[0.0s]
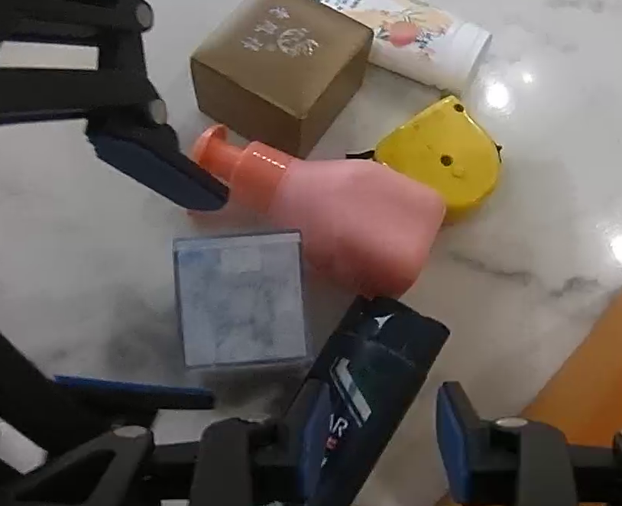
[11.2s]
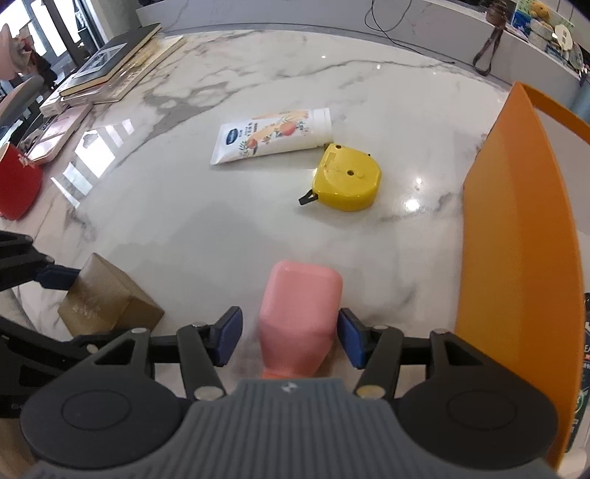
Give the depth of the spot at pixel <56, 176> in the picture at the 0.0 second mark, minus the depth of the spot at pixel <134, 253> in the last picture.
4.3 cm

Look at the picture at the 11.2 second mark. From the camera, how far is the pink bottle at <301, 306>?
12.0 cm

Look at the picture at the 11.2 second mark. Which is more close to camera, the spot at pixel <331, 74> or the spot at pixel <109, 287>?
The spot at pixel <109, 287>

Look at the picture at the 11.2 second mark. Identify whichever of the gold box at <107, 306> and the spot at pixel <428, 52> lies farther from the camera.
The spot at pixel <428, 52>

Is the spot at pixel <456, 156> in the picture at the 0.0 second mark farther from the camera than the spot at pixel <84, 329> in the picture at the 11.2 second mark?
Yes

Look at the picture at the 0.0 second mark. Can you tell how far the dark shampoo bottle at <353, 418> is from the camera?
19.4 cm

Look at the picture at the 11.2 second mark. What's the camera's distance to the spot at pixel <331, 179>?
20.0 cm

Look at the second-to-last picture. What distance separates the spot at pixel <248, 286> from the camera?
19.5 cm

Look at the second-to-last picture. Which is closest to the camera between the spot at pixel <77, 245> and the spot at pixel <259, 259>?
The spot at pixel <259, 259>

